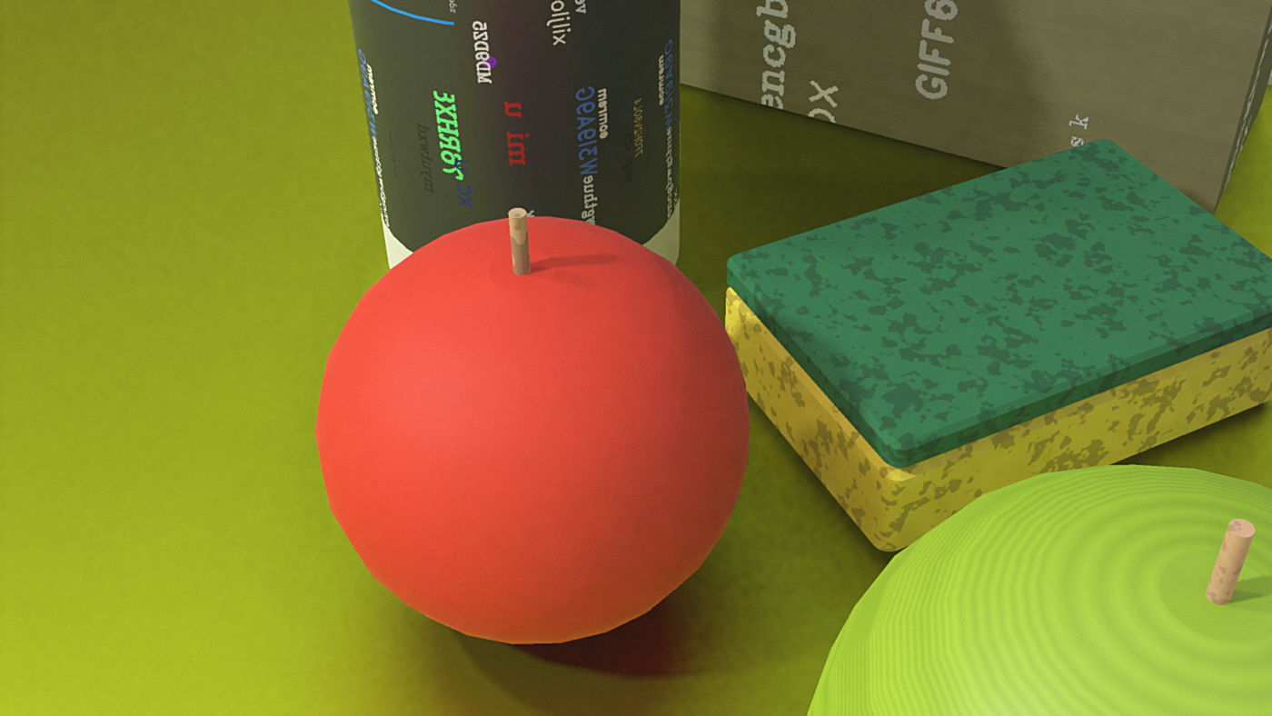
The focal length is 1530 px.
Which is more close to camera, pixel (883, 353) or pixel (313, 121)?
pixel (883, 353)

need distance the sponge seen at (999, 334) to pixel (1215, 514)
roughly 99 mm

quick q: the sponge seen at (999, 334) farther from cam than pixel (1215, 514)?
yes

Which is the more distant of pixel (476, 566) and pixel (809, 223)?
pixel (809, 223)

Of pixel (1080, 355) and pixel (307, 247), which has the smaller depth?
pixel (1080, 355)

How far are pixel (307, 247) and pixel (809, 223) from each other?
roughly 110 mm

